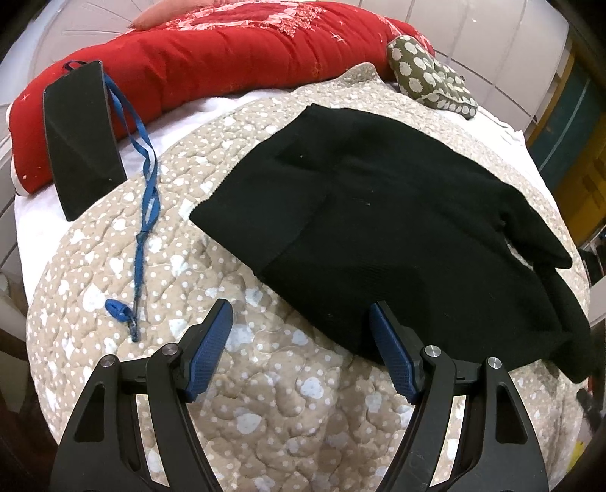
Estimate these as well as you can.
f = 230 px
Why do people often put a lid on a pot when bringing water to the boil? A lid keeps the heat in, so the water boils sooner.
Measure the olive patterned cushion at pixel <428, 80> to the blue lanyard at pixel <146, 197>, straight line. [m] Roughly is fine. approx. 0.63 meters
More than 0.2 meters between the camera and the beige dotted quilt at pixel <235, 379>? (yes/no) no
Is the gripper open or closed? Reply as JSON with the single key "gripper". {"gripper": "open"}
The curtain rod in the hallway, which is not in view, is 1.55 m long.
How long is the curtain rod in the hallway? The curtain rod in the hallway is 1.55 m long.
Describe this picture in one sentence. A two-fingered gripper with blue pads is held over a bed with a patterned beige cover, on which lie a black garment, a dark flat card-like item with a blue strap, a red bundle of bedding and a small patterned cushion.
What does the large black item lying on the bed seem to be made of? Soft fabric
